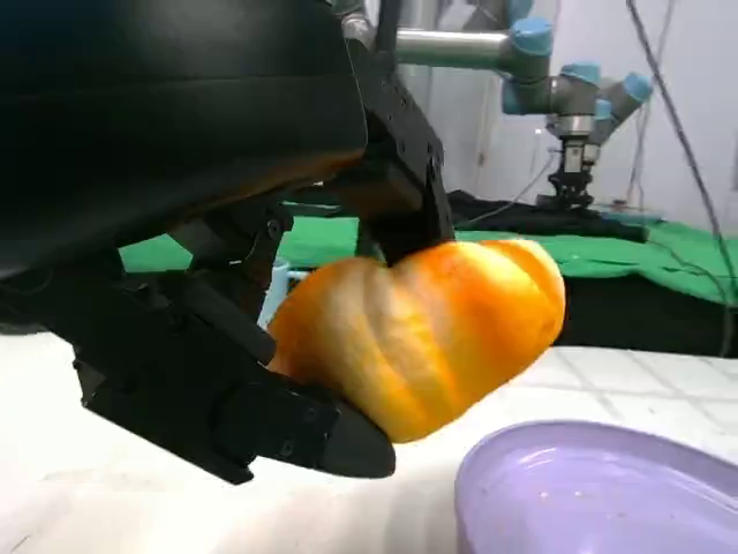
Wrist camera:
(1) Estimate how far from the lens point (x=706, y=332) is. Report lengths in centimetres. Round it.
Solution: Around 53cm
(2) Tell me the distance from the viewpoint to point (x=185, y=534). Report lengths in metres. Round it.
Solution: Around 0.22m
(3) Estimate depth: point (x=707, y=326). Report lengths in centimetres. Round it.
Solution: Around 53cm
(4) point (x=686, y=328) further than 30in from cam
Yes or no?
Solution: No
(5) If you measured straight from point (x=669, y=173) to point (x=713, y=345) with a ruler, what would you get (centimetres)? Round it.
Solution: Around 124cm
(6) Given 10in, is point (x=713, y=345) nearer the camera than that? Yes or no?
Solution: No
